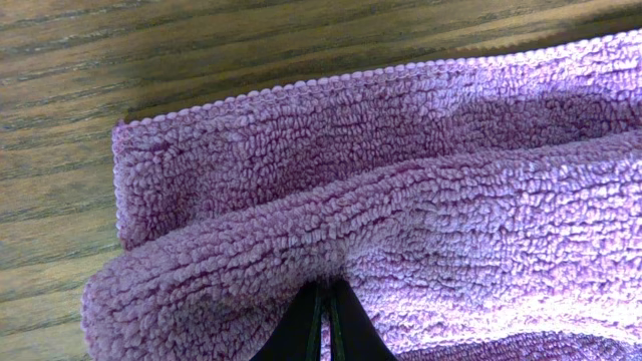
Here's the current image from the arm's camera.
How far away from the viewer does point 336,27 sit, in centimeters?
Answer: 8.2 cm
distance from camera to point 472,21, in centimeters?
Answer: 8.6 cm
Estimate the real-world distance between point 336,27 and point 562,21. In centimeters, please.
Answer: 6.3 cm
